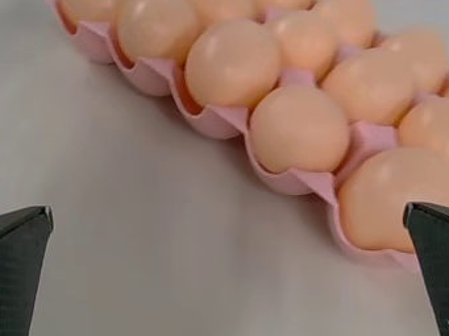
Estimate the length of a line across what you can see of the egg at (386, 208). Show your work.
True span ≈ 4.5 cm
Endpoints: (352, 243), (440, 155)
Span in pixels = √((440 - 352)² + (243 - 155)²) = 124 px
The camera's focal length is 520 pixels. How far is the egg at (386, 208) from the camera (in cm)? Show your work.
Distance from the camera = focal length · true span / span in pixels = 520 · 4.5 / 124 = 18.9 cm
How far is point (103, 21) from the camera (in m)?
0.261
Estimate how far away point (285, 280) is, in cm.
19.8
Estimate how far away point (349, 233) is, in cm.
19.3
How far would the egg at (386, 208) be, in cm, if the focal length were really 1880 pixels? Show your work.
Distance from the camera = focal length · true span / span in pixels = 1880 · 4.5 / 124 = 68.2 cm
